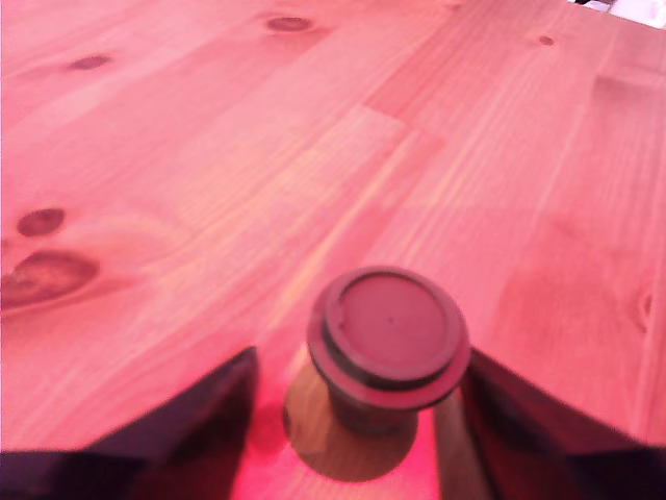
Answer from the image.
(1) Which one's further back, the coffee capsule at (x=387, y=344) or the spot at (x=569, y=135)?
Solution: The spot at (x=569, y=135).
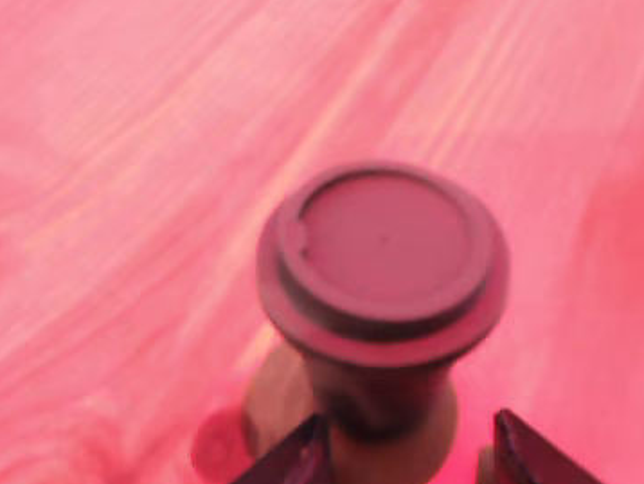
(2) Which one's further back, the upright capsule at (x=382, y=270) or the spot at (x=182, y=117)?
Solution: The spot at (x=182, y=117).
